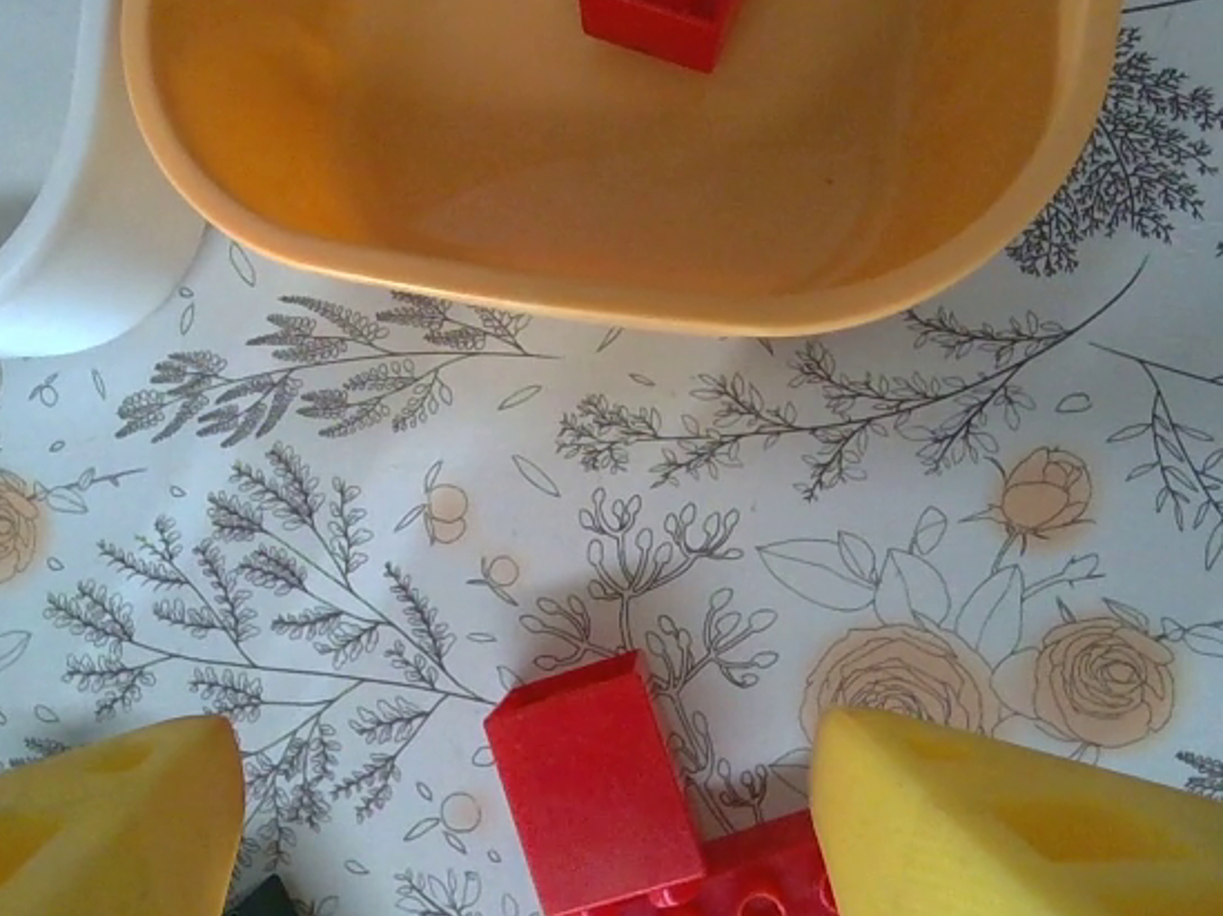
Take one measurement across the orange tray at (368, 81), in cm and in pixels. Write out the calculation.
True span ≈ 15.4 cm
Opposite edges: (137, 112), (1094, 112)
Span in pixels = 1094 - 137 = 957 px
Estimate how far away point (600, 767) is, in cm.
16.2
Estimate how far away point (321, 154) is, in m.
0.207
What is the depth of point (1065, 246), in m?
0.187
